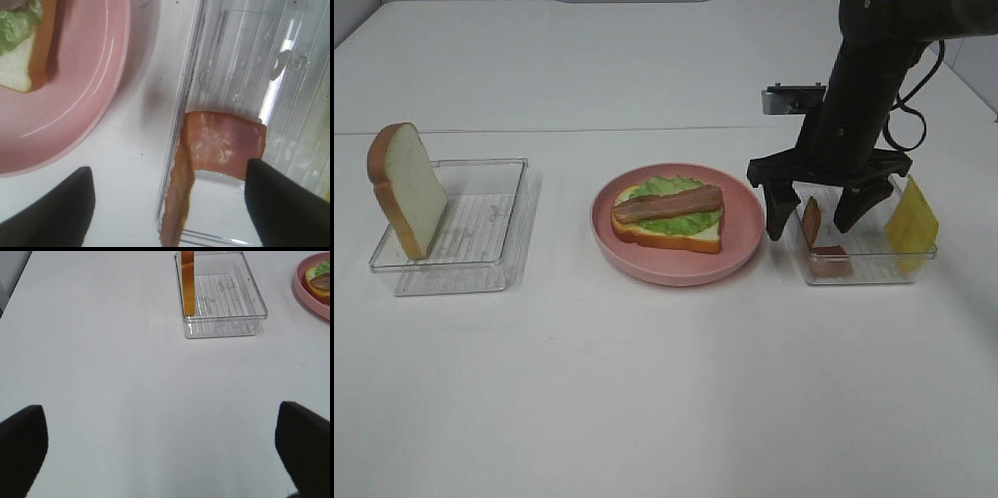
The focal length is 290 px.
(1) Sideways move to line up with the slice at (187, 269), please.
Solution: 45 mm to the right
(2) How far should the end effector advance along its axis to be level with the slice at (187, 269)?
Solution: 356 mm
